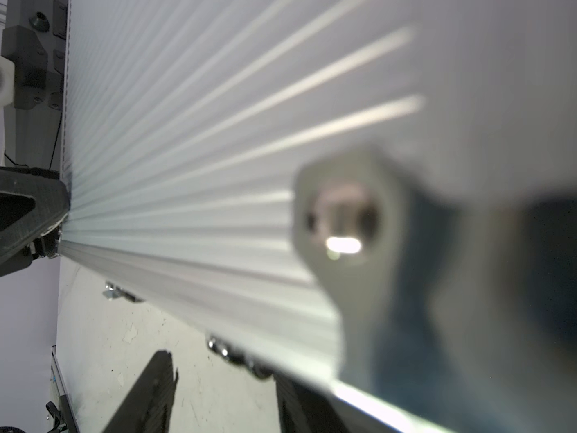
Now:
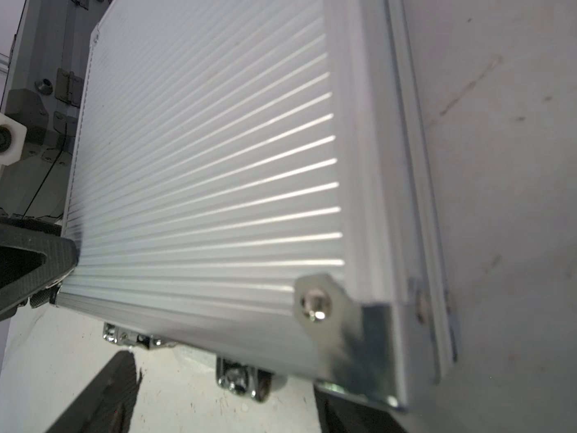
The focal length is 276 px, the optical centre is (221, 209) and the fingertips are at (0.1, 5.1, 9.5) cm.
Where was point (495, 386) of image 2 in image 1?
out of view
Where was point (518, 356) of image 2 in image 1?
out of view
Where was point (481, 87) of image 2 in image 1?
out of view
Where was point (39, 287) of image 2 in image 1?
[33, 234]
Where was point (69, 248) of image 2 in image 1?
[58, 190]
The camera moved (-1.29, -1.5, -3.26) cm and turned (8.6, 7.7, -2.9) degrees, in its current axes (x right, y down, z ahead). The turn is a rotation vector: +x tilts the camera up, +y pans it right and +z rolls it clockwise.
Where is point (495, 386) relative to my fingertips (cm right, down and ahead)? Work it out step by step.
Same point in image 1: out of view, so can't triangulate
Depth ≈ 7.8 cm
Right of the camera ≈ 7.8 cm
Down from the camera ≈ 4.7 cm
Offset = (right, down, depth) − fingertips = (7.8, 4.7, 7.8) − (0.1, 5.1, 9.5) = (7.7, -0.4, -1.7) cm
Between the fingers? no
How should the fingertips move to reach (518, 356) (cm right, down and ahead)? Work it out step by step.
Same point in image 1: out of view, so can't triangulate
Depth ≈ 7.7 cm
Right of the camera ≈ 8.4 cm
Down from the camera ≈ 3.8 cm
Offset = (right, down, depth) − fingertips = (8.4, 3.8, 7.7) − (0.1, 5.1, 9.5) = (8.3, -1.3, -1.8) cm
Between the fingers? no
